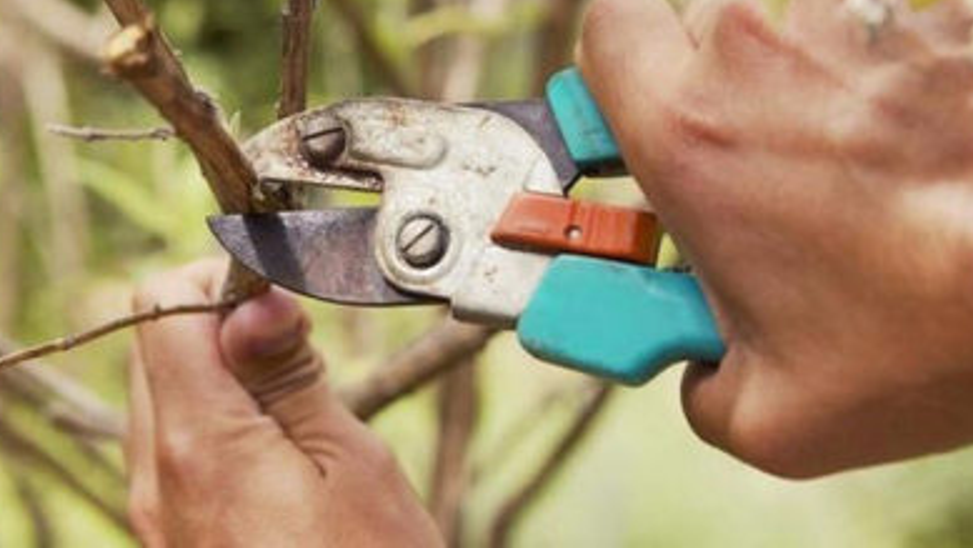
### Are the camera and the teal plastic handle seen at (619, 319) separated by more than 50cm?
yep

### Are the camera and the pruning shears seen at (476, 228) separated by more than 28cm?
yep

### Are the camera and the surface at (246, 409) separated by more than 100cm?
nope

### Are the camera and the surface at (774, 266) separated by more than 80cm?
nope

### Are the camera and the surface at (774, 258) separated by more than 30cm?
yep

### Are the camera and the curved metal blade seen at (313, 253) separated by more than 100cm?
nope

